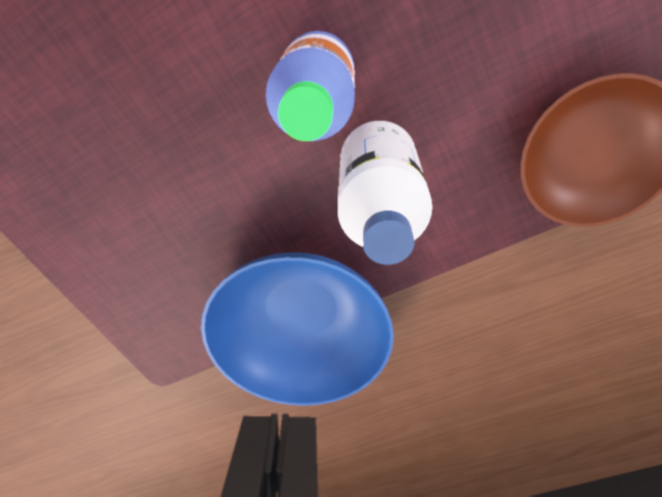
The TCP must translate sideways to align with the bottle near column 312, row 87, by 0.1 cm to the right.
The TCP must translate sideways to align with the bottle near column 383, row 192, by 4.3 cm to the right.
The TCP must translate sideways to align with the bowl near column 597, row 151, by 22.2 cm to the right.
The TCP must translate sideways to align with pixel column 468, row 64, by 11.2 cm to the right.
